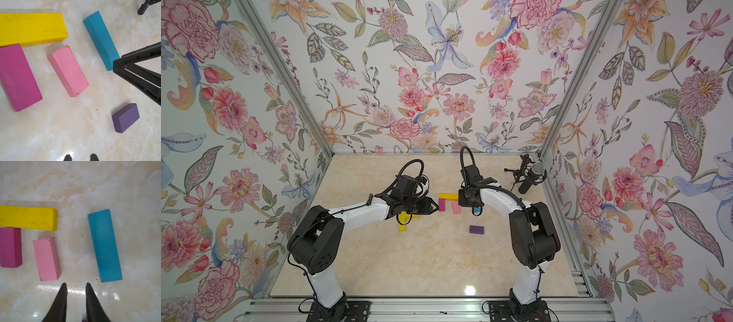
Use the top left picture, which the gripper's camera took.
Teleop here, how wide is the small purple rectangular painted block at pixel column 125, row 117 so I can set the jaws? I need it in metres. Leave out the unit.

0.034

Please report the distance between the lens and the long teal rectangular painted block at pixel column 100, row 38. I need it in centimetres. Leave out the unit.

20.9

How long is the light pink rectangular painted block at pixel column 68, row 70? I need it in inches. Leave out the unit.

2.3

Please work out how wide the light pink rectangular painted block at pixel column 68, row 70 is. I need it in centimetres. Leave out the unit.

3.1

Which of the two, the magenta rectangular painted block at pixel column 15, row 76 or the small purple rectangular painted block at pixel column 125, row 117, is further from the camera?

small purple rectangular painted block

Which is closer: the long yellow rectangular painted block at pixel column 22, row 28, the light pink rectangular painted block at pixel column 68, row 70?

long yellow rectangular painted block

